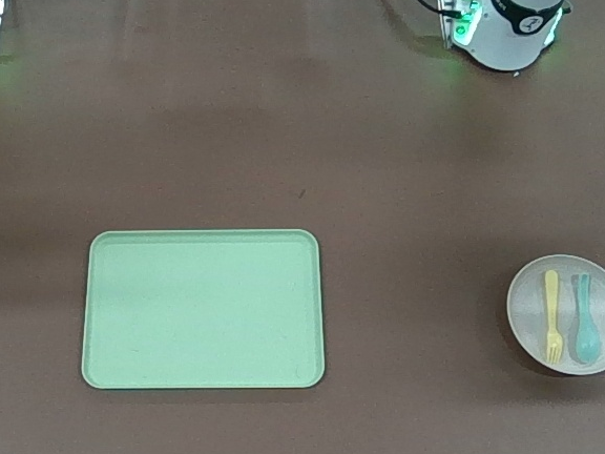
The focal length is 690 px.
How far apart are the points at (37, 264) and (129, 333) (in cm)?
20.5
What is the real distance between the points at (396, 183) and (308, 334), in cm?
32.4
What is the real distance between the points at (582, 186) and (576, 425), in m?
0.419
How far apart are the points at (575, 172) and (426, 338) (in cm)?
41.6
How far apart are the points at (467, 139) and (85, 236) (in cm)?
69.8
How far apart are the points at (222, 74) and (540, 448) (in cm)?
83.4
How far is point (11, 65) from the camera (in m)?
1.322
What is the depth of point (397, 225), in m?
1.182
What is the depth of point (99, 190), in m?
1.216
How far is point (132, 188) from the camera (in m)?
1.216
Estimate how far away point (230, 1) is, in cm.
134.2
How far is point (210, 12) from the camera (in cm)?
133.7
